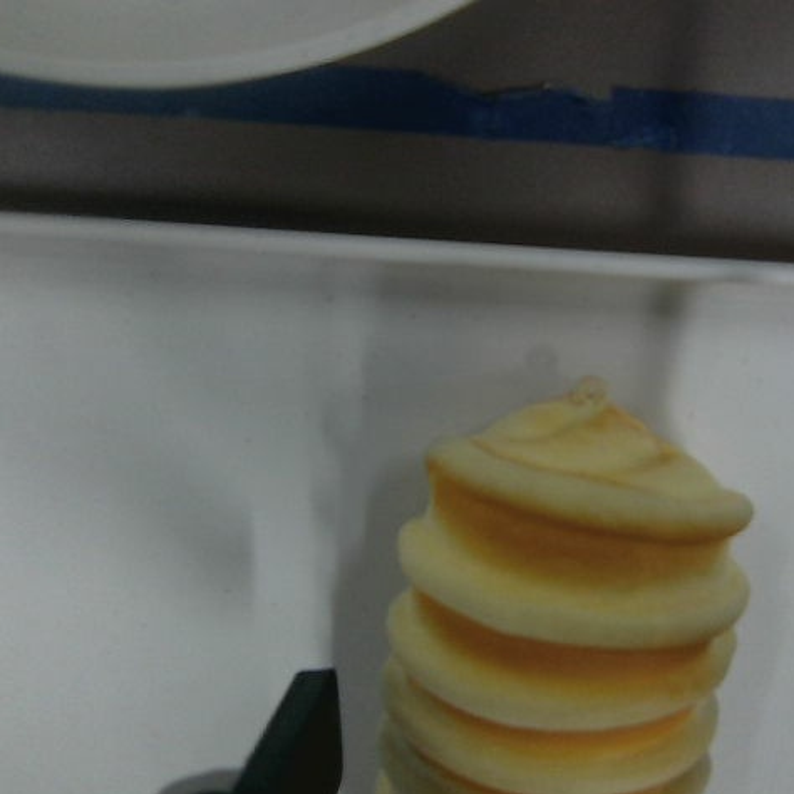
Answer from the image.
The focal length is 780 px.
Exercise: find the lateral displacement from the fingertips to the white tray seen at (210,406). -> Estimate: 70 millimeters left.
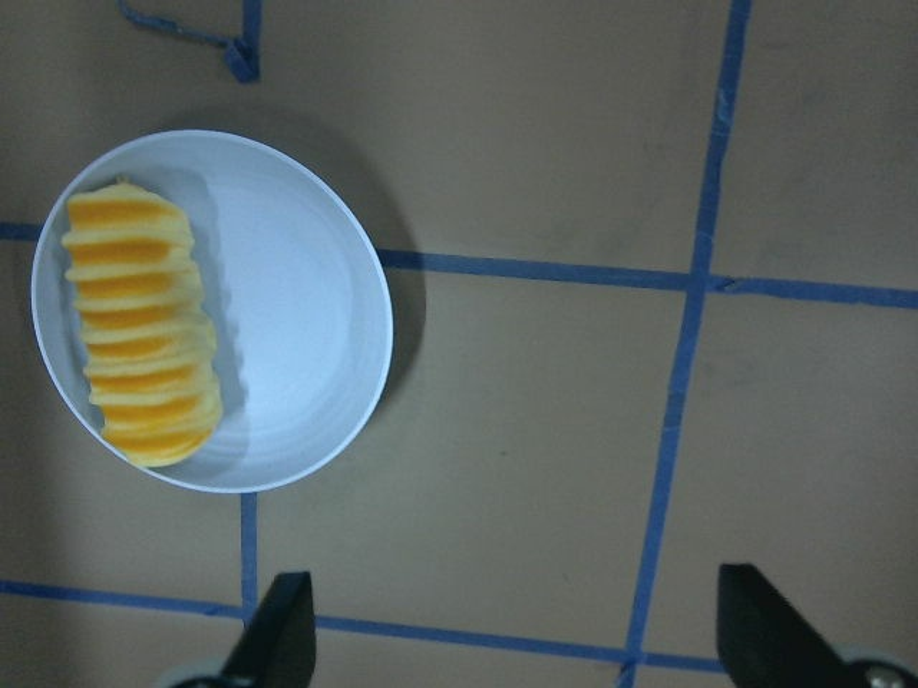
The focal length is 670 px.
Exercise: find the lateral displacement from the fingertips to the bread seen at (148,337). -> Estimate: 175 millimeters left.
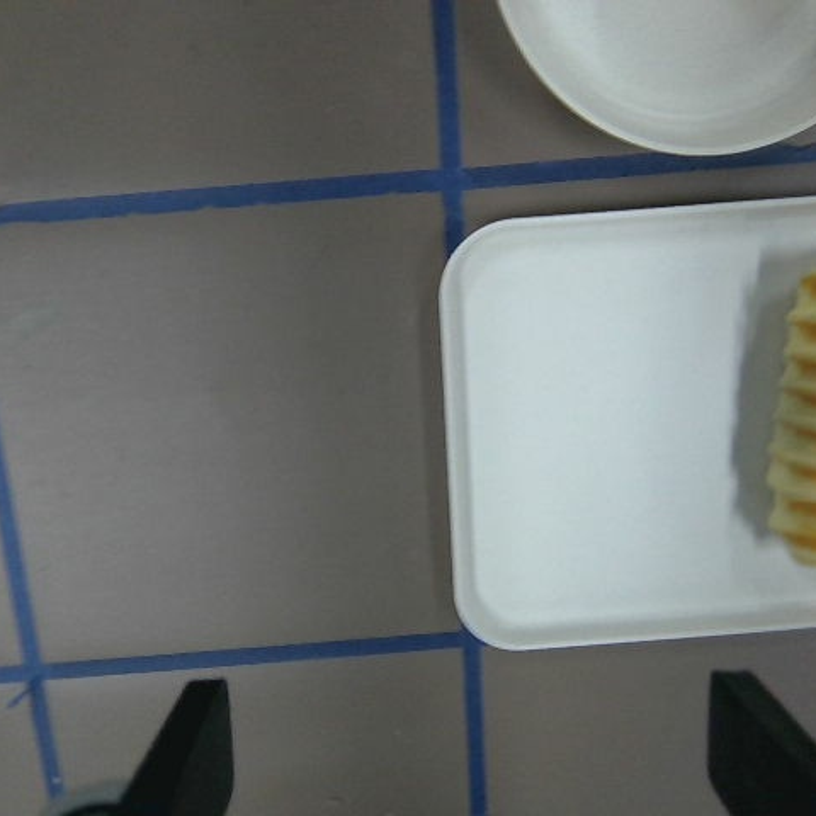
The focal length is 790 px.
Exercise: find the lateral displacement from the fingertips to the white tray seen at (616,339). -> Estimate: 91 millimeters right.
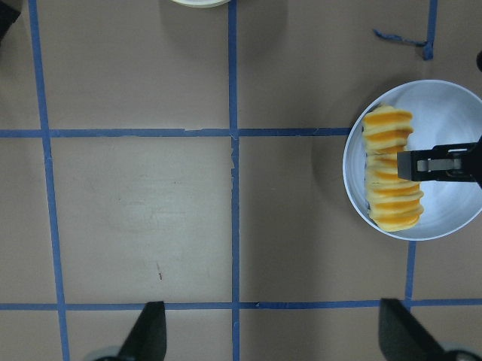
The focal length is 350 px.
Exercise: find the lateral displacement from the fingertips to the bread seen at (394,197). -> Estimate: 165 millimeters right.
